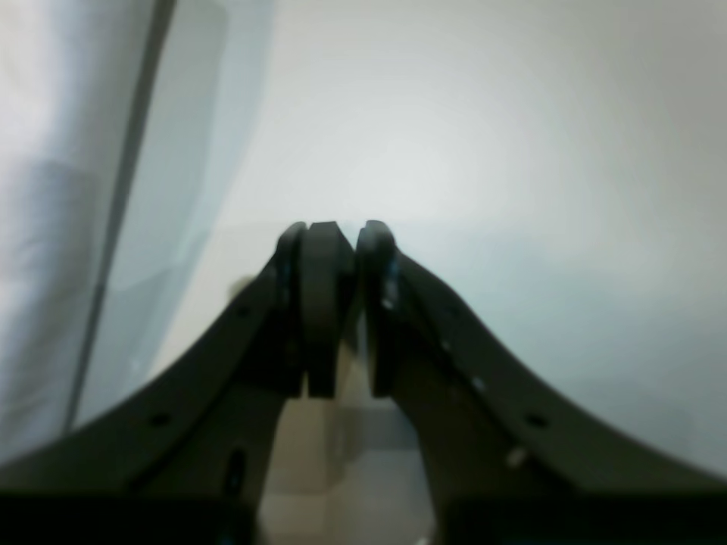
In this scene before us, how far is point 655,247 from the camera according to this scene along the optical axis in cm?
10.7

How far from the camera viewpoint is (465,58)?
0.334 feet

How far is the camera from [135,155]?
4.21 inches

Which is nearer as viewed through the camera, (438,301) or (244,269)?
(438,301)

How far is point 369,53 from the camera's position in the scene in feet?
0.334

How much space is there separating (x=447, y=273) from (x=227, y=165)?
2.47 inches

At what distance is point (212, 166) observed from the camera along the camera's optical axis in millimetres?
106

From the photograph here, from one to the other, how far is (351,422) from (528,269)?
6.3 cm

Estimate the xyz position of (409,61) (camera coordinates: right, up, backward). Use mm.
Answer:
(11, 52, -102)

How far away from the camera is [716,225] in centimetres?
10.6

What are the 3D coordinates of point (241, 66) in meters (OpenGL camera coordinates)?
(-0.030, 0.051, -0.103)

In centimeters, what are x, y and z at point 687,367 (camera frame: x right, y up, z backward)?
(8.8, -2.6, -11.0)

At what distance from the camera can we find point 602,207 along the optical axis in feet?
0.347

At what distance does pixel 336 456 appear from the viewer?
4.55 inches

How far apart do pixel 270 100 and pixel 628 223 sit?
9.7 centimetres

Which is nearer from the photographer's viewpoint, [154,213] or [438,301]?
[438,301]

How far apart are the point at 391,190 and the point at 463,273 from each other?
2.9cm

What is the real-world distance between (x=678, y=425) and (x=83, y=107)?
176mm

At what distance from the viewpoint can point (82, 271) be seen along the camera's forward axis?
10.9 centimetres
